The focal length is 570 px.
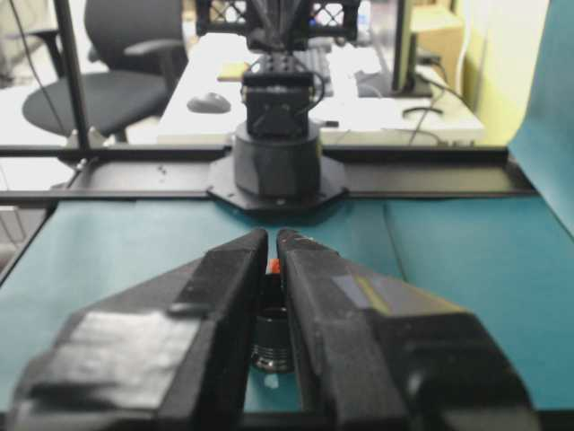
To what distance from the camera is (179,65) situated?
2084 millimetres

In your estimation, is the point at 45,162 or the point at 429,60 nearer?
the point at 45,162

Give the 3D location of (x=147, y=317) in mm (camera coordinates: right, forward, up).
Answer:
(-17, 65, -9)

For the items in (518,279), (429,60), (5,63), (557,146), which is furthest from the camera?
(5,63)

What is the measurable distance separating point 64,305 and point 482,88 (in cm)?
177.2

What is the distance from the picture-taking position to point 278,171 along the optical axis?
2.524 ft

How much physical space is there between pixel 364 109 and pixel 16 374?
94.9 centimetres

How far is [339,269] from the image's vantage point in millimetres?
94

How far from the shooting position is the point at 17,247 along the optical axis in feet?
2.546

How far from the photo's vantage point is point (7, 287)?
24.87 inches

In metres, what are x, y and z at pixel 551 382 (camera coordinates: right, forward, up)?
(0.231, 0.508, -0.128)

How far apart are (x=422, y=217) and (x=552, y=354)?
299 mm

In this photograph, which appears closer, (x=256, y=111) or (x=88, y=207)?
(x=256, y=111)

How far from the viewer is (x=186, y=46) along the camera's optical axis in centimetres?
208.4

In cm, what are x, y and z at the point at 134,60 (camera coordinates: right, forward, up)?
(-65.8, 224.8, 73.2)

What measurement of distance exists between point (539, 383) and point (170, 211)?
530mm

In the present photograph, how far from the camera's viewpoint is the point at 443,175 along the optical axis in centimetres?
92.1

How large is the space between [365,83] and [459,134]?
389 millimetres

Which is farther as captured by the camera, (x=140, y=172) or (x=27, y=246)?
(x=140, y=172)

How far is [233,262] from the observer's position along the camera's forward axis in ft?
0.304

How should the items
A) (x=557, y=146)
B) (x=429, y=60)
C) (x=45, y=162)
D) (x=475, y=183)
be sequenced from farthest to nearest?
1. (x=429, y=60)
2. (x=45, y=162)
3. (x=475, y=183)
4. (x=557, y=146)

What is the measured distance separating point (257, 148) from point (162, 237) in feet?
0.566

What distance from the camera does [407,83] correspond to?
1.405 m
